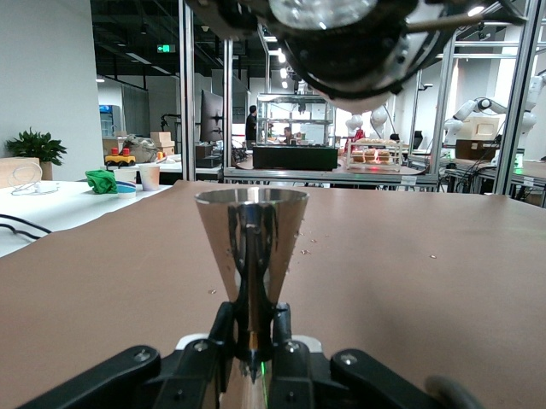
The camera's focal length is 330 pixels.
(1) I want to know how far the spot at pixel (132, 169) is from the camera. Give it in centimeters.
Solution: 108.1cm
(2) what's the real distance the spot at pixel (500, 187) to the spot at pixel (243, 250)
Give it in centimeters.
Solution: 136.8cm
(3) Estimate the real-world distance between the spot at pixel (408, 173) and the spot at pixel (188, 185). Give it in centimeters.
Solution: 129.9cm
